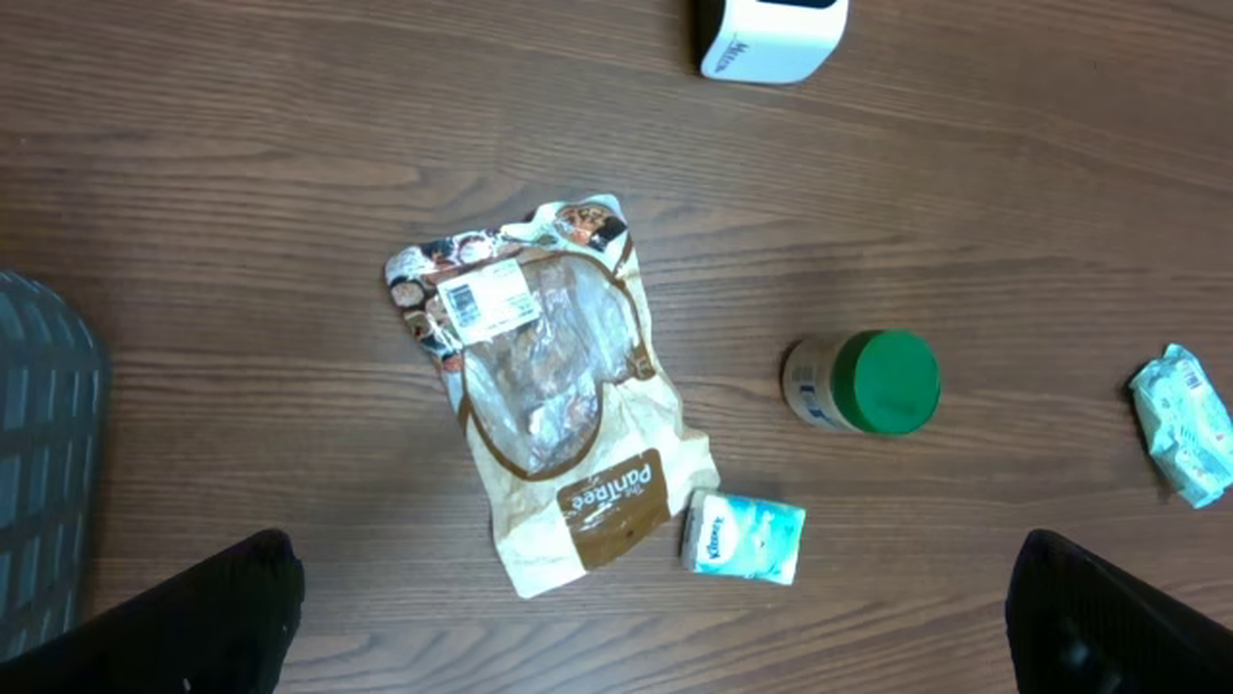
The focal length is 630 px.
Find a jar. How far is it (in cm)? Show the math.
Location: (862, 378)
Opposite edges: (783, 382), (939, 382)
Apparent size = 939 - 783 = 156 px
Actual size ≈ 9.9 cm
Distance = focal length · actual size / apparent size = 630 · 9.9 / 156 = 40.0 cm
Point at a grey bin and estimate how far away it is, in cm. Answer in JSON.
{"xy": [52, 357], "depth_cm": 25.3}
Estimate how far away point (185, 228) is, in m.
0.350
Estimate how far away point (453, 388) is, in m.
0.380
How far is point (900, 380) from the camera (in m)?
0.383
